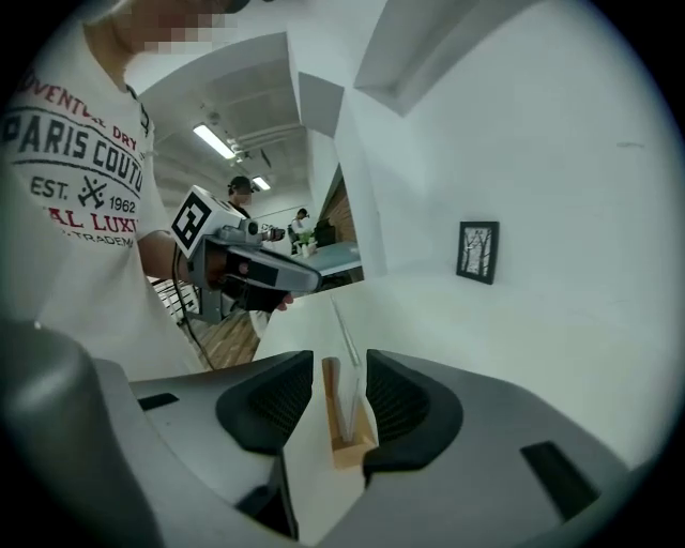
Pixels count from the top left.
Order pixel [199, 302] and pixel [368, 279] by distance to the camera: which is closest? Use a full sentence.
Of pixel [368, 279] and pixel [199, 302], the one nearer the lens is pixel [199, 302].
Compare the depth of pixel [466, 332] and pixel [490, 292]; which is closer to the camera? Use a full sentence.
Out of pixel [466, 332] and pixel [490, 292], closest to the camera is pixel [466, 332].
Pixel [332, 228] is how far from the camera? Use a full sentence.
The estimated depth of pixel [332, 228] from the camera is 2.535m.
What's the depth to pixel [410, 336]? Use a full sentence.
Along the camera's viewing axis, pixel [410, 336] is 0.258m out.
